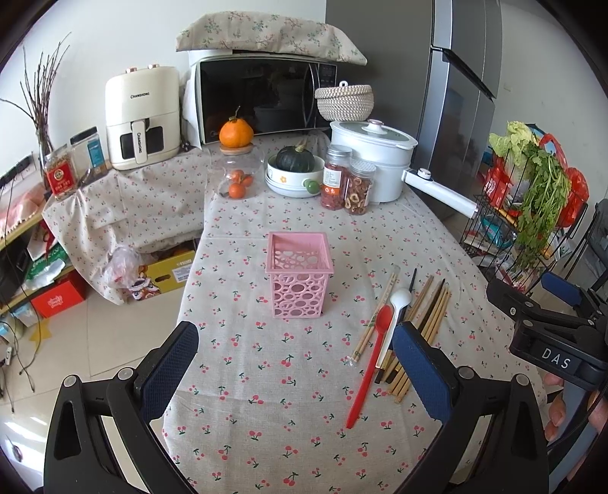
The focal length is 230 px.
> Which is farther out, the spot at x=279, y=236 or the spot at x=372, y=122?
The spot at x=372, y=122
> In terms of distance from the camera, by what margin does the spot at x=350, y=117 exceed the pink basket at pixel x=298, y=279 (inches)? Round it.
Around 11 inches
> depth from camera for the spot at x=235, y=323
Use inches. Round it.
Around 12 inches
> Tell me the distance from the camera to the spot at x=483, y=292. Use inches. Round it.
Around 14 inches
